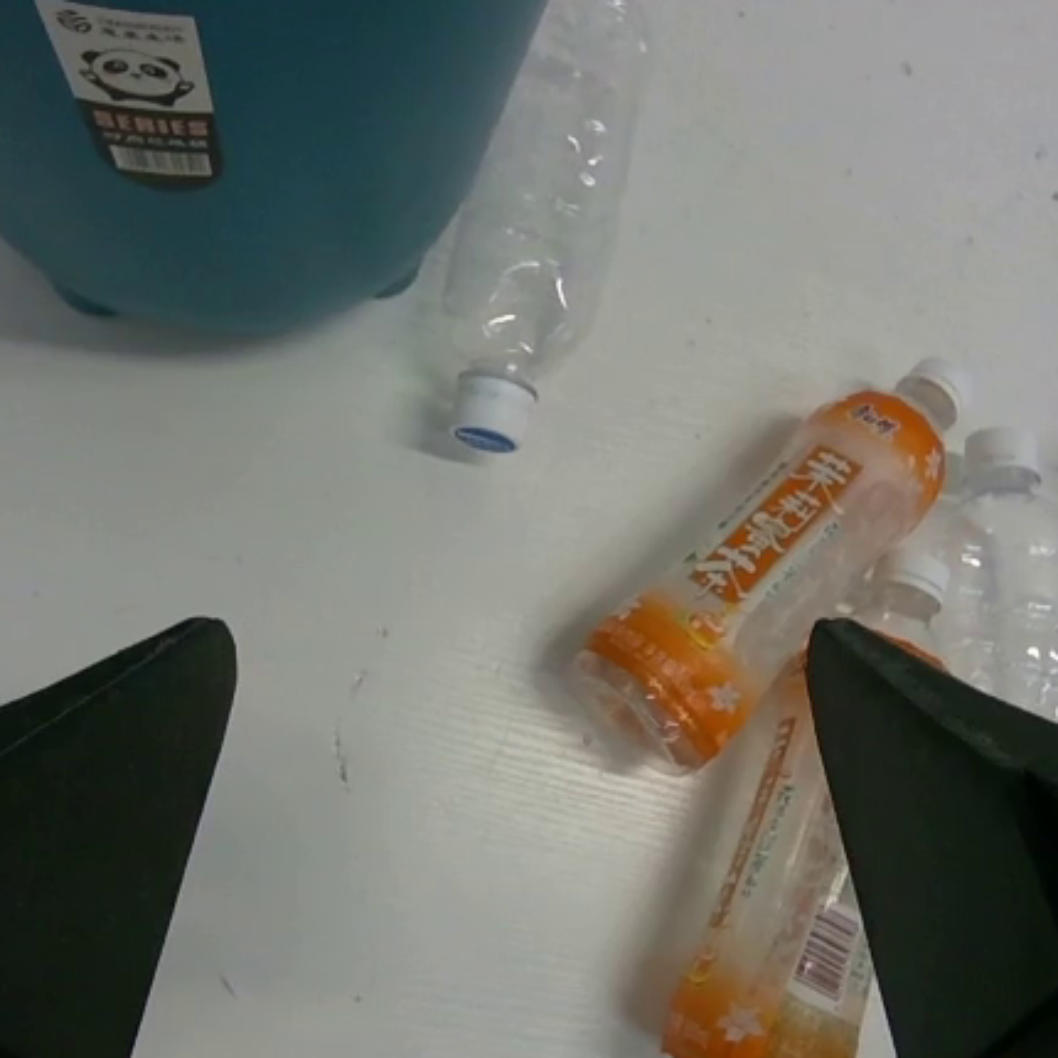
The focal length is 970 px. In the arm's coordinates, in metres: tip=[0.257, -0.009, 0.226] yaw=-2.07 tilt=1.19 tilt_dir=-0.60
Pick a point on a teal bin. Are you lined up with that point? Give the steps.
Teal bin: pixel (254, 102)
Where the gripper would land if lowered vertically: (386, 746)
Error right in the image ≈ -0.053 m
Error up in the image ≈ 0.135 m
Image right, in the arm's axes = (cos(yaw), sin(yaw)) = (cos(-2.07), sin(-2.07)) = (-0.479, -0.878)
Image up, in the arm's axes = (-sin(yaw), cos(yaw)) = (0.878, -0.479)
Move = error right × image right + error up × image up = -0.053 × (-0.479, -0.878) + 0.135 × (0.878, -0.479) = (0.144, -0.018) m
Goal = tip + move = (0.257, -0.009) + (0.144, -0.018) = (0.401, -0.027) m
Distance to move = √(0.144² + (-0.018)²) = 0.145 m
Lined up (within 0.02 m)? 0.145 ≥ 0.02, so no
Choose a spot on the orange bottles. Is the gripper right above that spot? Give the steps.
Orange bottles: pixel (771, 569)
Where the gripper would land if lowered vertically: (386, 746)
Error right in the image ≈ 0.133 m
Error up in the image ≈ 0.062 m
Image right, in the arm's axes = (cos(yaw), sin(yaw)) = (cos(-2.07), sin(-2.07)) = (-0.479, -0.878)
Image up, in the arm's axes = (-sin(yaw), cos(yaw)) = (0.878, -0.479)
Move = error right × image right + error up × image up = 0.133 × (-0.479, -0.878) + 0.062 × (0.878, -0.479) = (-0.009, -0.146) m
Goal = tip + move = (0.257, -0.009) + (-0.009, -0.146) = (0.248, -0.155) m
Distance to move = √((-0.009)² + (-0.146)²) = 0.146 m
Lined up (within 0.02 m)? 0.146 ≥ 0.02, so no
